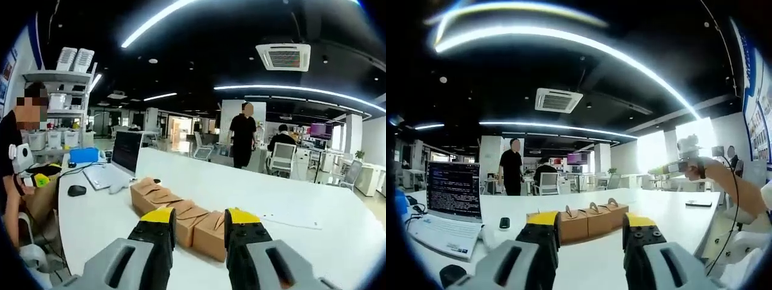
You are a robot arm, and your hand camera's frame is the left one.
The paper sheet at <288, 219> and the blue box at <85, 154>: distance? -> Roughly 133.5 cm.
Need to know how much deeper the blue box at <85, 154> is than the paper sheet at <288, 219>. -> 46.6 cm more distance.
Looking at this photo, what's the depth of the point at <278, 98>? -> It's about 415.6 cm away.
